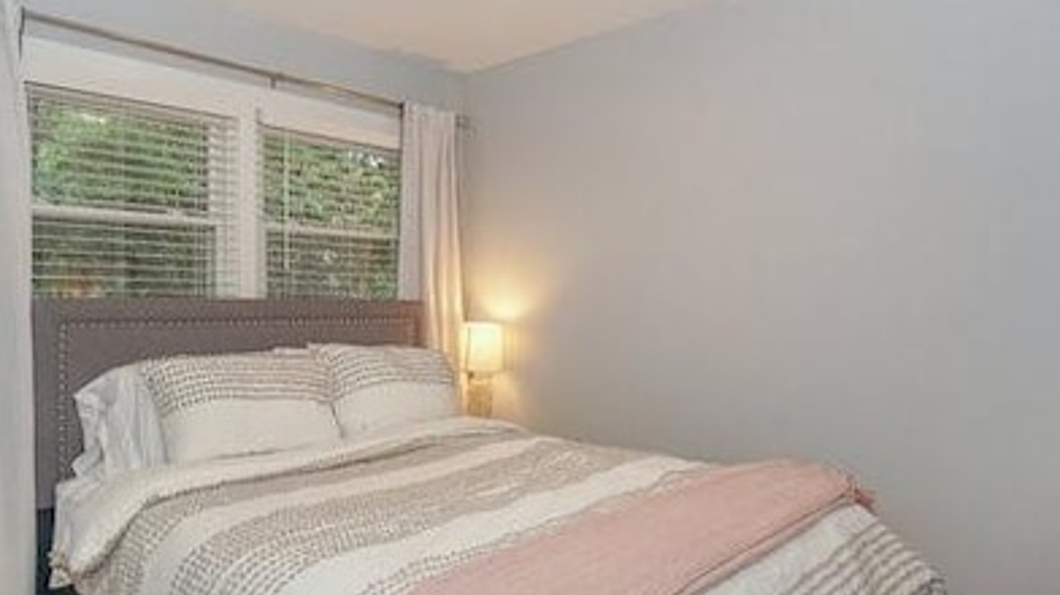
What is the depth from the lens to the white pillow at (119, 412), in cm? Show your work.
Edges: (119, 366), (119, 473)
Actual span parallel to the image plane ≈ 33.8 cm
Span in pixels = 473 - 366 = 107 px
Focal length ≈ 790 px
Depth = focal length · actual span / span in pixels = 790 · 33.8 / 107 = 249.6 cm
